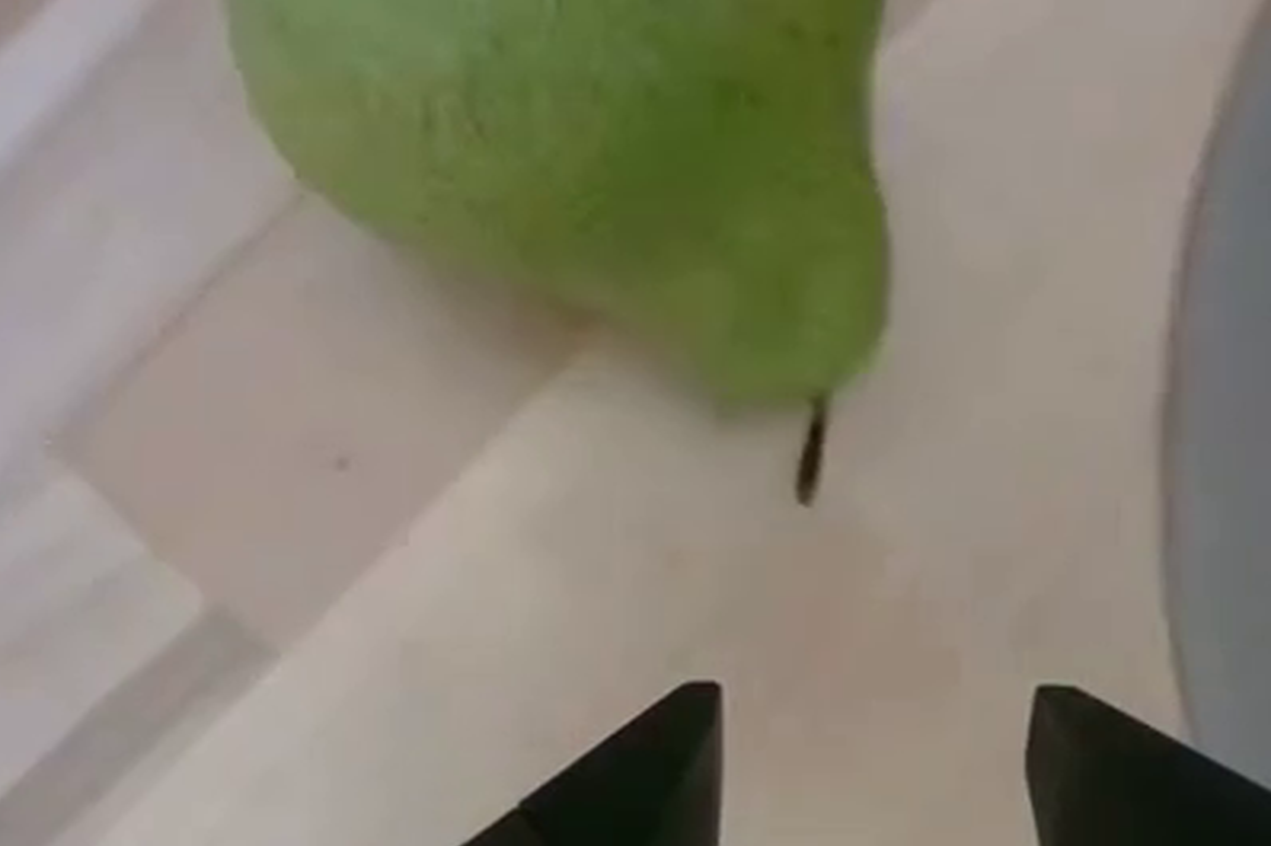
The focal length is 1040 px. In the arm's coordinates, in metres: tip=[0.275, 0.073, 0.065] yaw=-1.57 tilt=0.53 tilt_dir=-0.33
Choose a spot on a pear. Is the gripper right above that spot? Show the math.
Pear: at (544, 154)
Where the gripper would land: (761, 743)
Error right in the image ≈ -0.036 m
Error up in the image ≈ 0.065 m
Image right, in the arm's axes = (cos(yaw), sin(yaw)) = (cos(-1.57), sin(-1.57)) = (0.001, -1.000)
Image up, in the arm's axes = (-sin(yaw), cos(yaw)) = (1.000, 0.001)
Move = error right × image right + error up × image up = -0.036 × (0.001, -1.000) + 0.065 × (1.000, 0.001) = (0.065, 0.036) m
New position = tip + move = (0.275, 0.073) + (0.065, 0.036) = (0.340, 0.109) m
Distance to move = √(0.065² + 0.036²) = 0.074 m
Lined up (within 0.02 m)? 0.074 ≥ 0.02, so no
